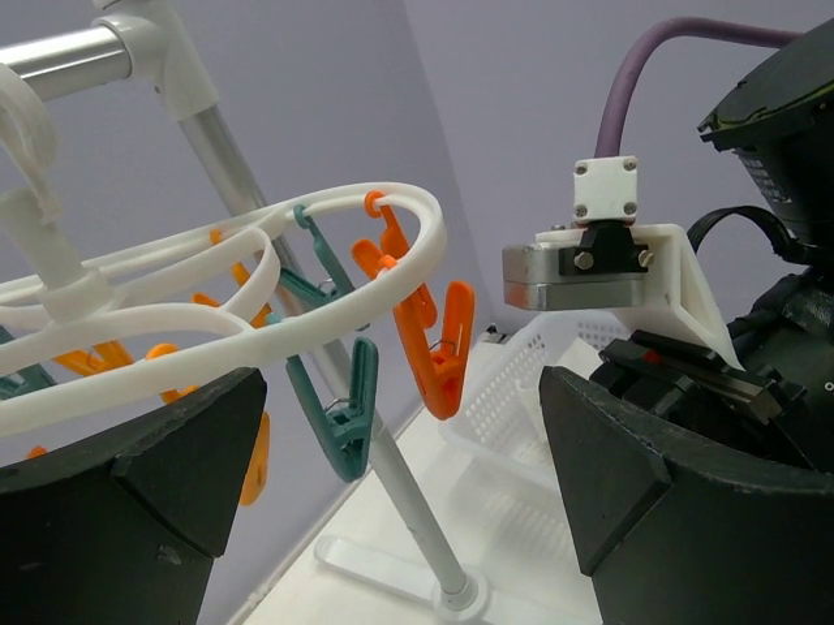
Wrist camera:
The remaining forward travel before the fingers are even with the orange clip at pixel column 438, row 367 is 0.035 m.
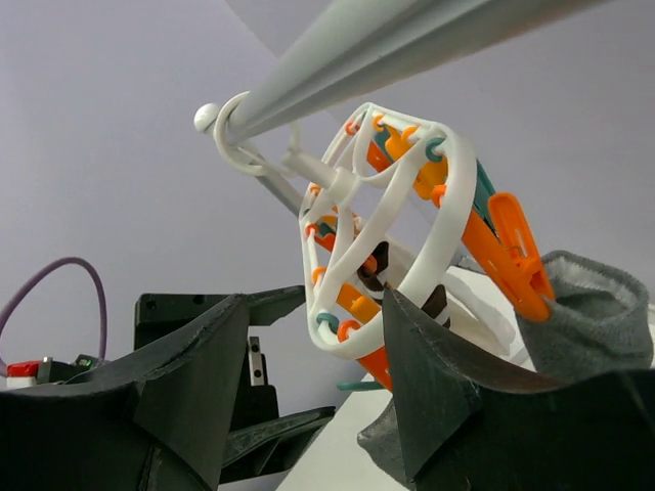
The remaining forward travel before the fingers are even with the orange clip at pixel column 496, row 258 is 0.036 m.
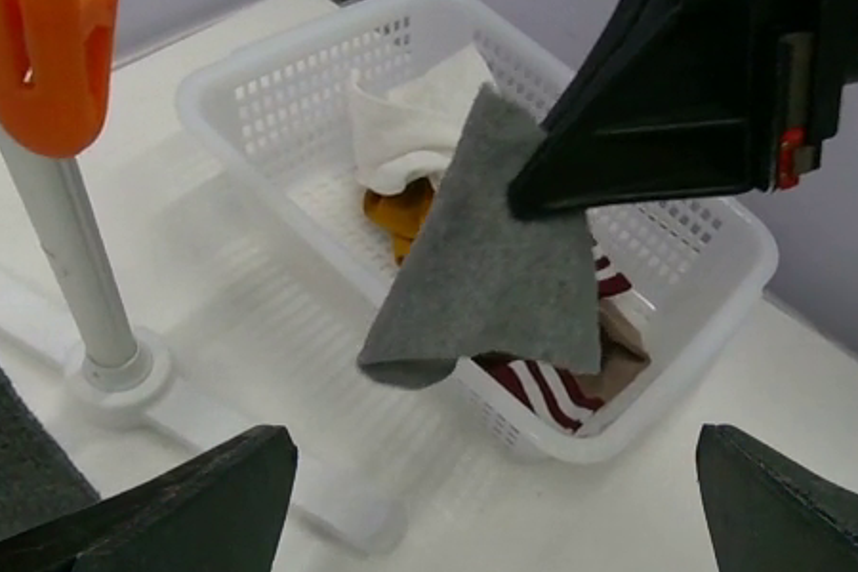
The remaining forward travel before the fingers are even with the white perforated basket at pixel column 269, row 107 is 0.367 m.
